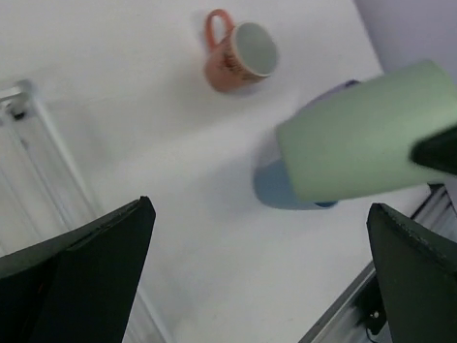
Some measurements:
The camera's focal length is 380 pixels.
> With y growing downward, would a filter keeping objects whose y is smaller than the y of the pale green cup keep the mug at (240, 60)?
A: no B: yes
B: yes
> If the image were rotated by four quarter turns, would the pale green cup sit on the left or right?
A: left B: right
B: right
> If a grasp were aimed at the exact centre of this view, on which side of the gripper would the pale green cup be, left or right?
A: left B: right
B: right
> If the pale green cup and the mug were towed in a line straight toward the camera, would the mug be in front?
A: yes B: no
B: no
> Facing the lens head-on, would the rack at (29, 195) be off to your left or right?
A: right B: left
A: right
